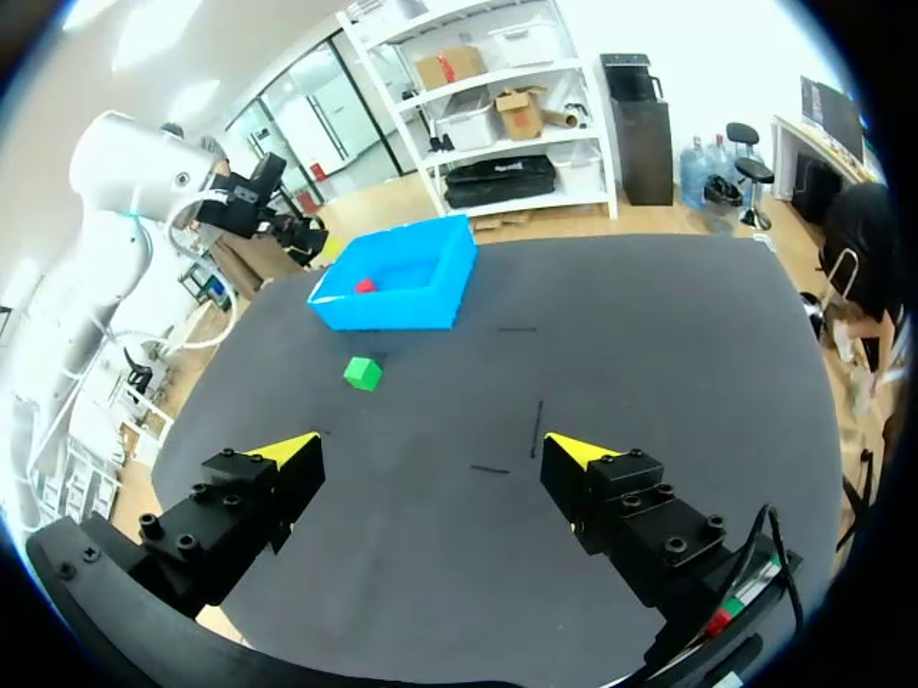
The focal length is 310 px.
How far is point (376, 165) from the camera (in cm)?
344.5
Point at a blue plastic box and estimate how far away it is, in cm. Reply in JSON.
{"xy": [418, 294], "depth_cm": 34.2}
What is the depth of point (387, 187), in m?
3.335
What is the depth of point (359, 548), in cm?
23.6
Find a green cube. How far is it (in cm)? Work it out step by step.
Location: (362, 373)
Opposite edges: (343, 374), (382, 374)
Size in pixels = 382 - 343 = 39 px
Actual size ≈ 4.9 cm
Distance = focal length * actual size / size in pixels = 310 * 4.9 / 39 = 38.9 cm
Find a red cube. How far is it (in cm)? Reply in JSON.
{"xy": [366, 284], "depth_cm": 47.1}
